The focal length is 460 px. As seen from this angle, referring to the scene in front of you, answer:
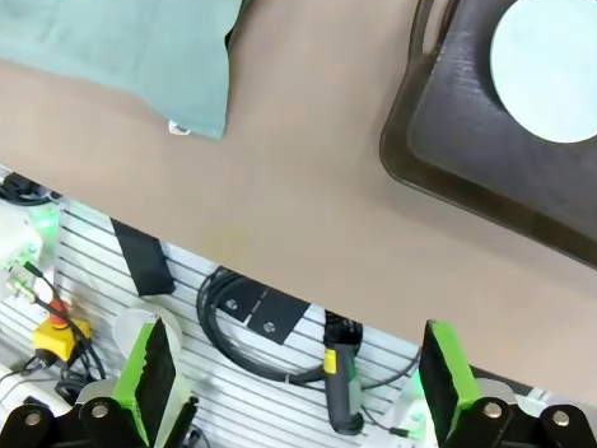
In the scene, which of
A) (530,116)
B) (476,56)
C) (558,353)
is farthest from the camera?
(558,353)

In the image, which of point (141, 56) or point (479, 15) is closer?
point (479, 15)

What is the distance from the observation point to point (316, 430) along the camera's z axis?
734 mm

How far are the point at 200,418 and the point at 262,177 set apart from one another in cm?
55.5

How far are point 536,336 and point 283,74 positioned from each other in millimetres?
362

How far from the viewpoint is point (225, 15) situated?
0.340 m

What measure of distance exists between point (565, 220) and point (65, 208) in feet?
2.171

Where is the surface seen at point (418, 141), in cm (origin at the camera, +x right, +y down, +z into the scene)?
(10.0, -6.8, 37.3)

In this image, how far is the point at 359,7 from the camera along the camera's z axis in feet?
1.115

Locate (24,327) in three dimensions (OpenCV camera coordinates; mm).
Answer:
(-529, 204, 773)

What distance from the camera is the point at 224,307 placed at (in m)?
0.645

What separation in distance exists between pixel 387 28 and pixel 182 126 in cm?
19.7

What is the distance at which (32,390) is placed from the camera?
0.765 metres

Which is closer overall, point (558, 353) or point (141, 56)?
point (141, 56)

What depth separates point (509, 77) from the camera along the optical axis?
0.291 metres

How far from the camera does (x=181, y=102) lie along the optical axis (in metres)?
0.380

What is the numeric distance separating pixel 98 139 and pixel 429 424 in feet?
1.850

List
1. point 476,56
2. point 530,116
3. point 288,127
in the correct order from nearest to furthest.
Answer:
point 530,116 < point 476,56 < point 288,127

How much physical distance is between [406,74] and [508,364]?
32.3 centimetres

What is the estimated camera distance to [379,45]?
34.9 centimetres

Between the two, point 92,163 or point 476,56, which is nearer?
point 476,56

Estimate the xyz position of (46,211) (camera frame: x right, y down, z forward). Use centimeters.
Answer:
(-39.2, -1.8, 64.6)

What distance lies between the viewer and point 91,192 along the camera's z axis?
0.457 metres
